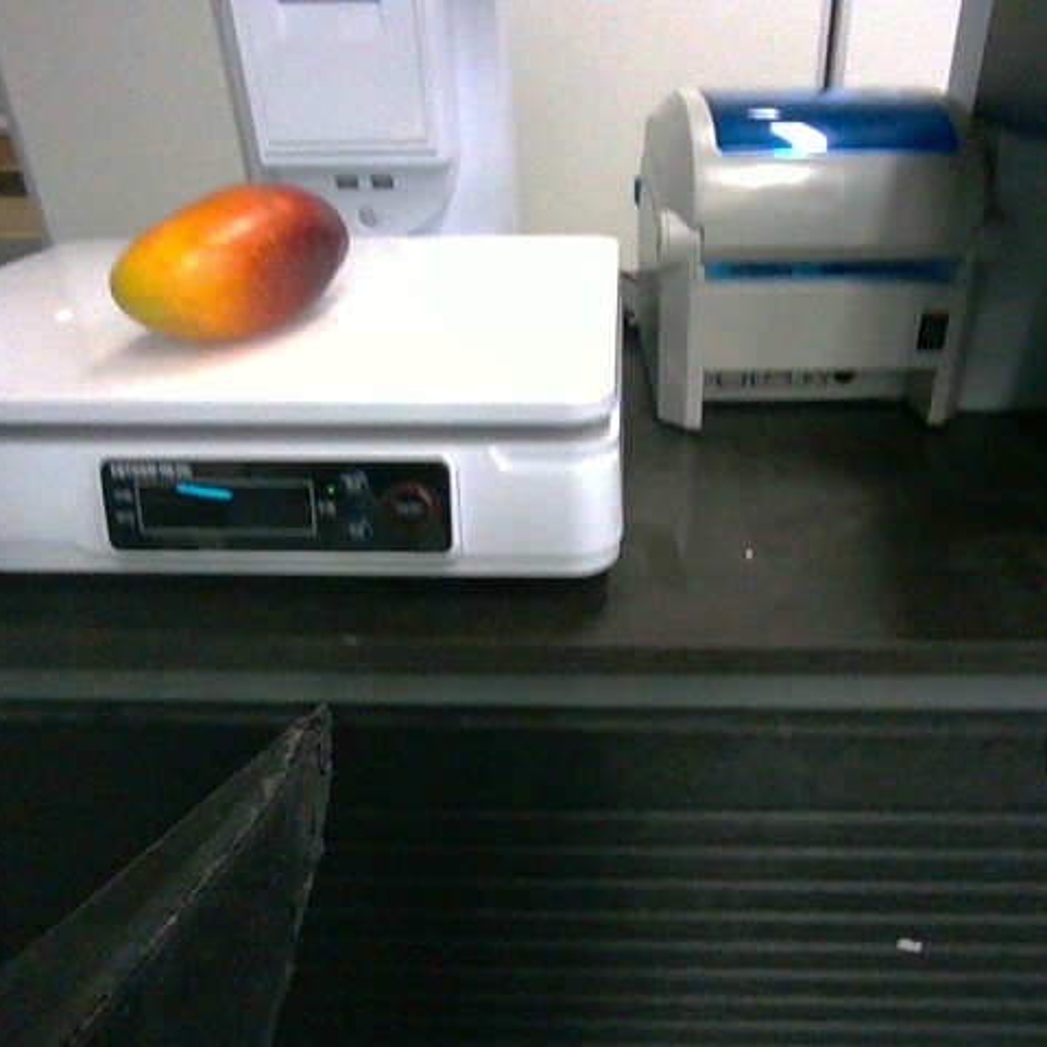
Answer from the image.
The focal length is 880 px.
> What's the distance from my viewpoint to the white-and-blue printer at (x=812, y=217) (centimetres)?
44.6 cm.
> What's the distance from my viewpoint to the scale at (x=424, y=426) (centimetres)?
32.0 cm.
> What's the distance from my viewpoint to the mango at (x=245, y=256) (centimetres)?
34.8 cm.
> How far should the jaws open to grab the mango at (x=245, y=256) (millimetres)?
58 mm.
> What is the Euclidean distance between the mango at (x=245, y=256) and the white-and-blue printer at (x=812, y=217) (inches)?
10.7 in.
